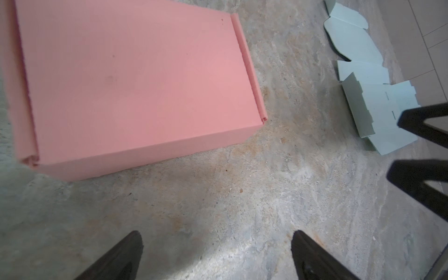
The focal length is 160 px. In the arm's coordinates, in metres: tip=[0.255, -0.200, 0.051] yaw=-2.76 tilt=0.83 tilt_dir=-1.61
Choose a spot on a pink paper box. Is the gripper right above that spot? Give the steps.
Pink paper box: at (133, 78)
Spot straight below the gripper: (193, 226)
Gap right in the picture ~ -0.054 m
Gap up in the picture ~ 0.091 m
Picture right, in the arm's axes = (cos(yaw), sin(yaw)) = (cos(-2.76), sin(-2.76)) = (-0.928, -0.372)
Picture up, in the arm's axes = (-sin(yaw), cos(yaw)) = (0.372, -0.928)
Move = gap right * picture right + gap up * picture up = -0.054 * (-0.928, -0.372) + 0.091 * (0.372, -0.928) = (0.084, -0.064) m
Target = tip + move = (0.255, -0.200) + (0.084, -0.064) = (0.339, -0.264) m
Distance to move = sqrt(0.084**2 + (-0.064)**2) = 0.106 m
Lined up (within 0.02 m)? 0.106 >= 0.02, so no
